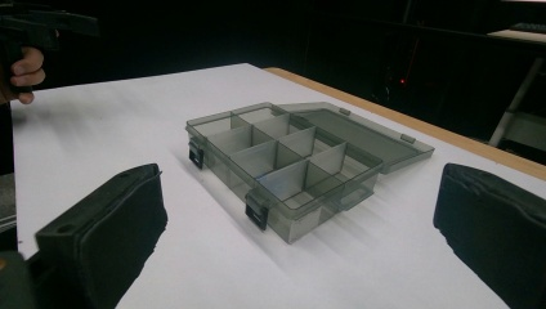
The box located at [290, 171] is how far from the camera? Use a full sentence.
Relative to the camera, the box located at [290, 171] sits at a depth of 274 mm.
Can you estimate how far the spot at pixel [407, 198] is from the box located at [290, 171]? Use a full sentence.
Between the box located at [290, 171] and the spot at pixel [407, 198], the distance is 138 mm.
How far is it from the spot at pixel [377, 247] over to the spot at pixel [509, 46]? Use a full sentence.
The 3D distance between the spot at pixel [377, 247] and the spot at pixel [509, 46] comes to 964 mm.
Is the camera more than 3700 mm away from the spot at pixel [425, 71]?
no
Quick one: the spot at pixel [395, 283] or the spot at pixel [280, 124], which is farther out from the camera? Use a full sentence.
Of the spot at pixel [280, 124] and the spot at pixel [395, 283], the one sitting further away is the spot at pixel [280, 124].
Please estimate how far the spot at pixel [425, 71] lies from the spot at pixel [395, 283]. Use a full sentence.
The spot at pixel [425, 71] and the spot at pixel [395, 283] sit about 1753 mm from each other.
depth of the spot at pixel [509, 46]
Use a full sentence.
The spot at pixel [509, 46] has a depth from the camera of 849 mm.
